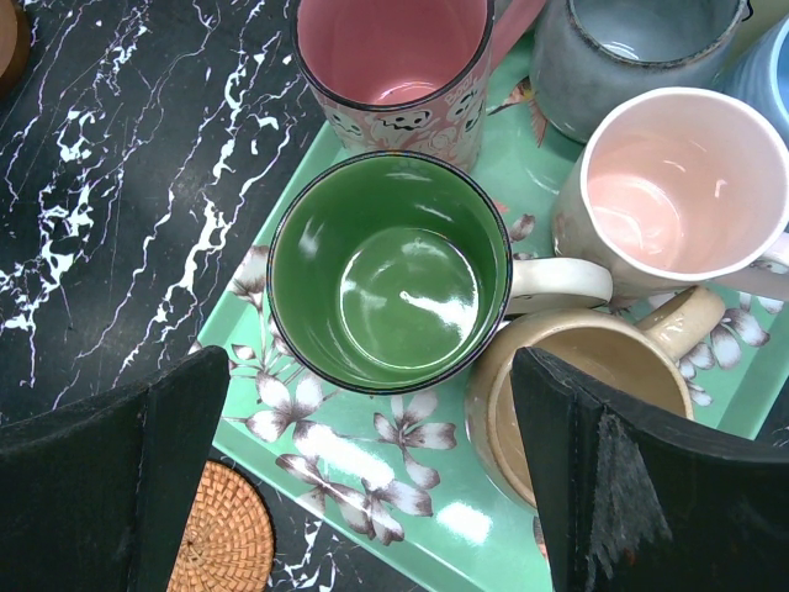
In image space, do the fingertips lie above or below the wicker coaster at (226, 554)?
In the picture, the fingertips are above the wicker coaster at (226, 554).

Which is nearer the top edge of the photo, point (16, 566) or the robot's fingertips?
The robot's fingertips are nearer the top of the photo than point (16, 566).

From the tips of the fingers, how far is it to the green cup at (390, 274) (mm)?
Close to 151 millimetres.

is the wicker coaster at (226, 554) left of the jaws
yes

